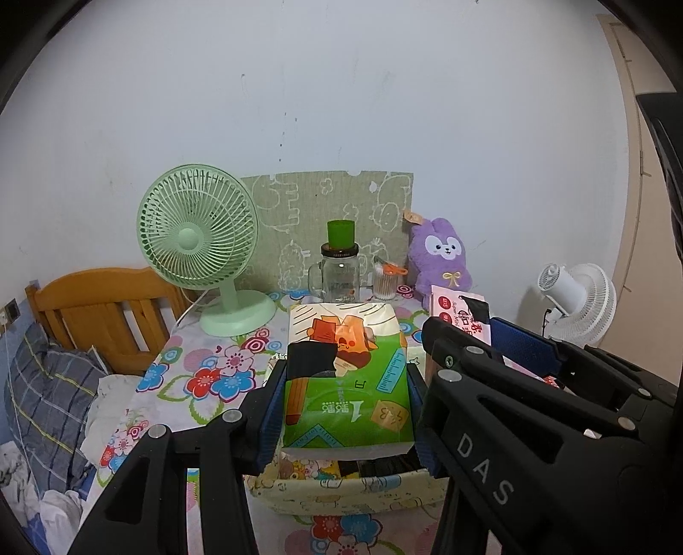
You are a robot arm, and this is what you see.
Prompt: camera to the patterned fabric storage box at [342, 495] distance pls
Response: 15 cm

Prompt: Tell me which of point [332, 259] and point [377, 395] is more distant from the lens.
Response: Point [332, 259]

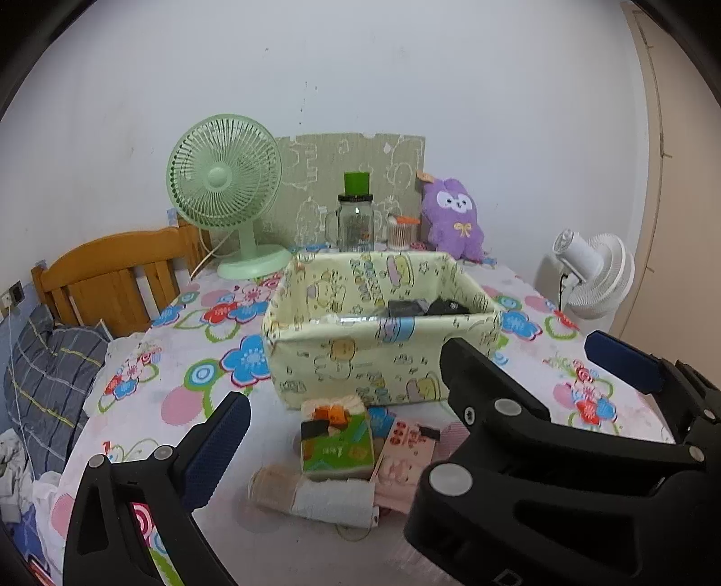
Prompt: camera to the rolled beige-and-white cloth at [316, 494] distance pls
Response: 16 cm

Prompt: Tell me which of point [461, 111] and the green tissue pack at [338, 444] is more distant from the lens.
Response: Point [461, 111]

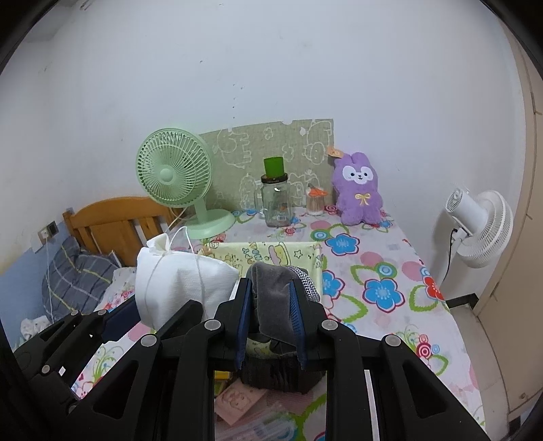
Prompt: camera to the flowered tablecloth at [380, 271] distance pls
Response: 37 cm

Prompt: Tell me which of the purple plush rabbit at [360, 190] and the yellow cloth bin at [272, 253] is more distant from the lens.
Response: The purple plush rabbit

